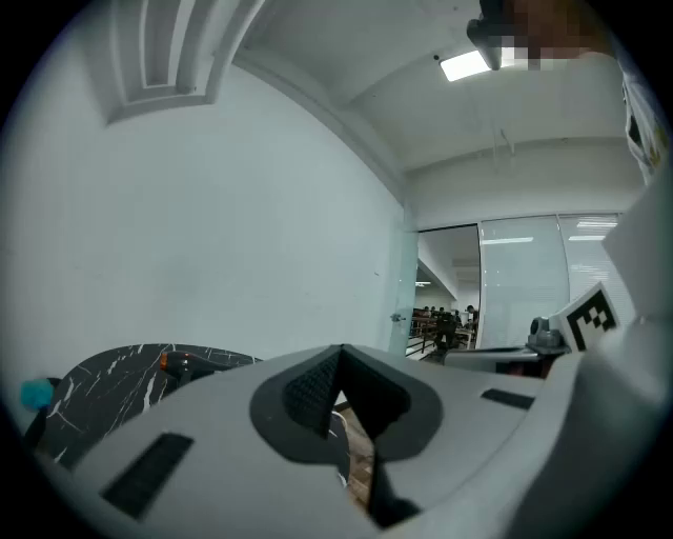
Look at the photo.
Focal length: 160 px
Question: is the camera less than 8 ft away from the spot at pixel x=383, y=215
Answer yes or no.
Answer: Yes

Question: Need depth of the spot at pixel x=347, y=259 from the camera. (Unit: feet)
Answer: Its depth is about 4.1 ft.

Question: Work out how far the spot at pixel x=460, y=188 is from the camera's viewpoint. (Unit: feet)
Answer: About 5.9 ft.

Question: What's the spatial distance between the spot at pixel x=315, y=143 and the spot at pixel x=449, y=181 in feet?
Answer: I get 6.8 ft.

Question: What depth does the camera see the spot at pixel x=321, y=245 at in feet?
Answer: Roughly 3.6 ft from the viewpoint.

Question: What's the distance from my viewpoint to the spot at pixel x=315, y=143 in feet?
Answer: Roughly 3.4 ft.

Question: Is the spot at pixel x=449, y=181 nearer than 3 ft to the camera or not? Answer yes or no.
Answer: No

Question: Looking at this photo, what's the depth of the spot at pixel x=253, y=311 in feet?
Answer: About 2.5 ft from the camera.

